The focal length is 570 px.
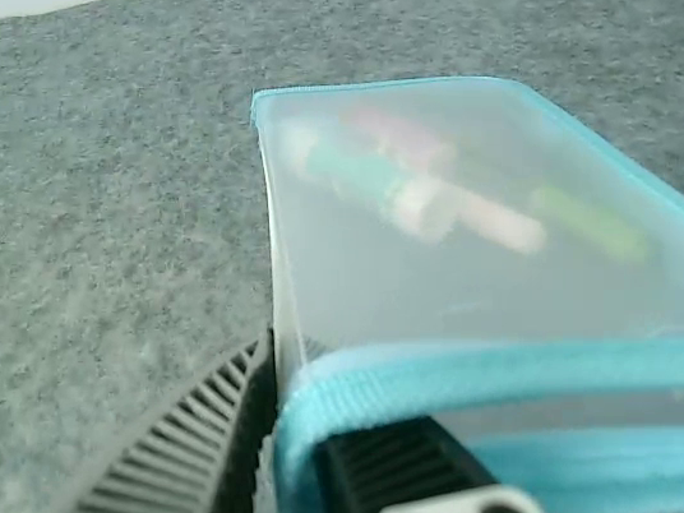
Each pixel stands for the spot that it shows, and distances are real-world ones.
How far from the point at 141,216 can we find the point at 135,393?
8.1 centimetres

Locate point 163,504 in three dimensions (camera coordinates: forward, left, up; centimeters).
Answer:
(7.6, 2.3, -3.3)

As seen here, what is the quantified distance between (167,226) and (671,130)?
0.731 feet

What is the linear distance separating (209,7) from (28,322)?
0.219 metres

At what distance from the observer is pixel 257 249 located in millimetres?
230

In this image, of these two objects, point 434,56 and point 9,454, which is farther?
point 434,56

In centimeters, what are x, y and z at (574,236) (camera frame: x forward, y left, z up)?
(19.2, -7.7, 0.7)

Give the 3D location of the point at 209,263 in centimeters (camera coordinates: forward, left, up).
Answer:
(22.6, 5.2, -0.3)

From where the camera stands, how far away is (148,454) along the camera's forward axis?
0.085 meters

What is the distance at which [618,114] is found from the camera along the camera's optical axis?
26.6 centimetres

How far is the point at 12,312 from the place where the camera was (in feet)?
0.726

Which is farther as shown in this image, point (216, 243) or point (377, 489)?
point (216, 243)

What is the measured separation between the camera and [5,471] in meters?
0.187

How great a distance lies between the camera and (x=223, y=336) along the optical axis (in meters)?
0.207

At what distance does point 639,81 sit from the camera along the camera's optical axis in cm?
27.8

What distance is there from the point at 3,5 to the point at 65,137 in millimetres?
140

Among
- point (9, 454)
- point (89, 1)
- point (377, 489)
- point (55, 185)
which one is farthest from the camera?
point (89, 1)

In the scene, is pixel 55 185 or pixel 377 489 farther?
pixel 55 185

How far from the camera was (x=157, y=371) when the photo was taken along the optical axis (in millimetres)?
202

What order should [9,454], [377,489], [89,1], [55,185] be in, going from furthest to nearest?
[89,1] > [55,185] > [9,454] > [377,489]

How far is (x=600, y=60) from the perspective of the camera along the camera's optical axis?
11.38 inches

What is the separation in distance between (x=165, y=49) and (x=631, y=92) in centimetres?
24.2
